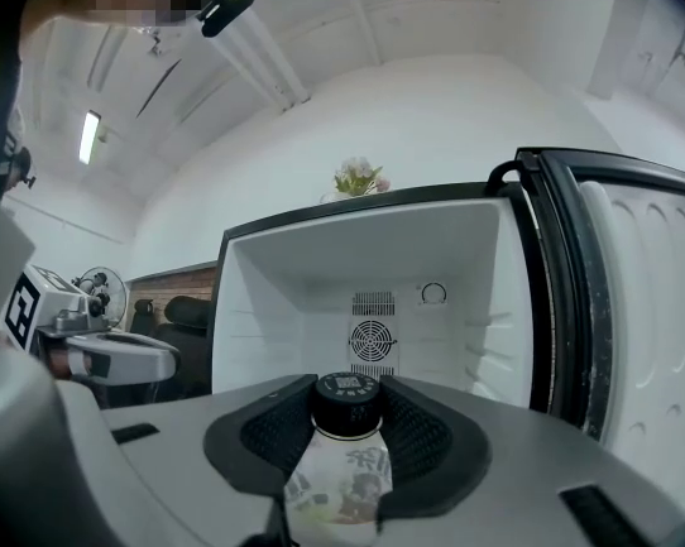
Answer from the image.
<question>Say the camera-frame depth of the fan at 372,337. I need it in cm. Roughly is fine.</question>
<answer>roughly 36 centimetres</answer>
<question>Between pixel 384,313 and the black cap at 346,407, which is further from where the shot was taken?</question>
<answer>pixel 384,313</answer>
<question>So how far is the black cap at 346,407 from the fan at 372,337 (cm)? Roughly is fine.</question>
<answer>roughly 29 centimetres</answer>
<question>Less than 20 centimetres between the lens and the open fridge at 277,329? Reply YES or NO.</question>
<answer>NO</answer>
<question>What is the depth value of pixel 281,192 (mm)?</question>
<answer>roughly 1032 millimetres</answer>
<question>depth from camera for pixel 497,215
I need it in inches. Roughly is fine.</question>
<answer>roughly 6 inches</answer>
